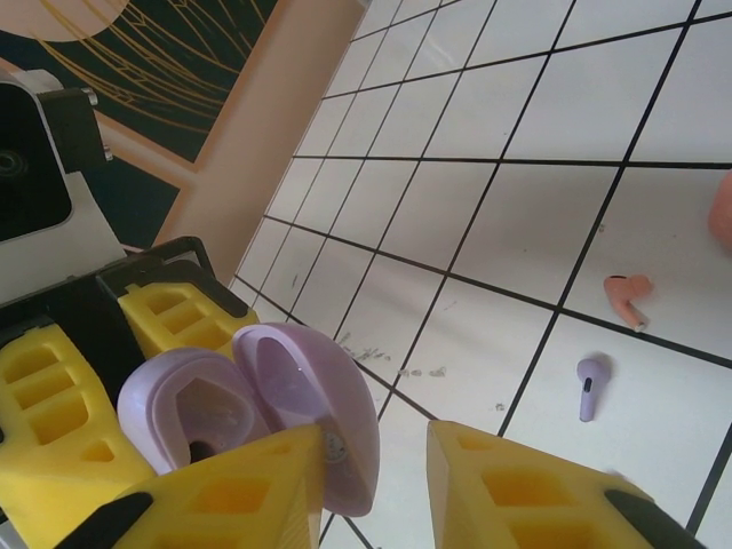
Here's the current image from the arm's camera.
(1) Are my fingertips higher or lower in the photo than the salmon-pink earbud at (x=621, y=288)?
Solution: In the photo, the fingertips appear lower than the salmon-pink earbud at (x=621, y=288).
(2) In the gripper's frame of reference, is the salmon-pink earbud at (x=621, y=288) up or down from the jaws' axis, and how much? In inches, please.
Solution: Move the gripper 1.6 in down.
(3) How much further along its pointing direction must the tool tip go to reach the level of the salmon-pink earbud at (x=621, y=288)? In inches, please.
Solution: About 5.7 in, forward only.
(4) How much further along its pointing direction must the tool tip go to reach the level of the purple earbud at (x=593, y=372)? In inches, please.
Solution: About 4.8 in, forward only.
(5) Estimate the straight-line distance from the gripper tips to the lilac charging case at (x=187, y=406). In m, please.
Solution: 0.038 m from the fingertips.
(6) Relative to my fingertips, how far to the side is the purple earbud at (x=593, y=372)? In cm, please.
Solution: Should be 11.7 cm right.
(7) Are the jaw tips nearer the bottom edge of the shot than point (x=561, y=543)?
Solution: No.
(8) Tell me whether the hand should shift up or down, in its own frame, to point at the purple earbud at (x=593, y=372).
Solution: The gripper should go down.
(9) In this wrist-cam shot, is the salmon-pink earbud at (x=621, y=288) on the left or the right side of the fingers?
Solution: Right for the salmon-pink earbud at (x=621, y=288).
